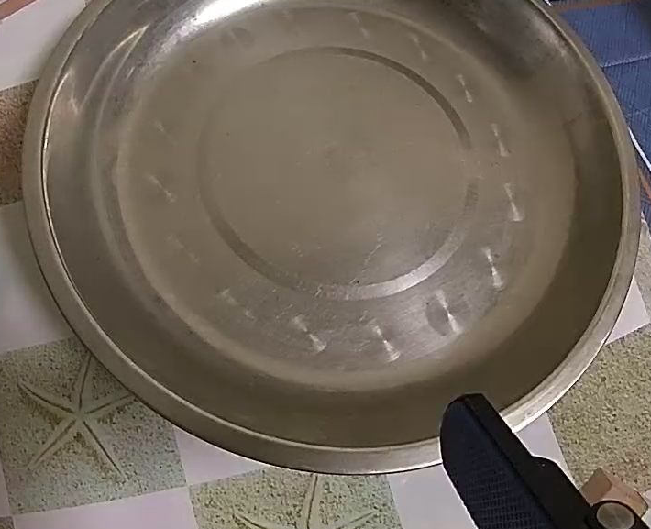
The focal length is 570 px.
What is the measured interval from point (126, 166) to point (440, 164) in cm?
12.7

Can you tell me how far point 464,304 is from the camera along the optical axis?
8.23 inches

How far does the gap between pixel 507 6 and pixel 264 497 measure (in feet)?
0.745

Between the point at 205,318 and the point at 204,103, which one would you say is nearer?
the point at 205,318

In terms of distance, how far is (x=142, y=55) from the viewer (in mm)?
220

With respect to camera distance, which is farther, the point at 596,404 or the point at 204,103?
the point at 204,103

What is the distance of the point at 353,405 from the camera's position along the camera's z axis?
18.6 cm

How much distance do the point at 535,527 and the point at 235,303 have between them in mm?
142

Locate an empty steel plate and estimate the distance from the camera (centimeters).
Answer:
[565,50], 22.0 centimeters

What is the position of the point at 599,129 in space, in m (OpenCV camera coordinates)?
(0.117, -0.053, 0.211)

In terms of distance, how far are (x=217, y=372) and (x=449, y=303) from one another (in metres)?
0.089

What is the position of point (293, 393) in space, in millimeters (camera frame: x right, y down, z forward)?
(-10, 44, 188)

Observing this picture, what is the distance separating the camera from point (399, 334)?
20.3cm

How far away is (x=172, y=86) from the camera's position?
0.223 m

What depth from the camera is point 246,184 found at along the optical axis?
21.5 centimetres

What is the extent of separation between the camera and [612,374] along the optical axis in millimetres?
206

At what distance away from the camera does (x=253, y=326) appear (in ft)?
0.651
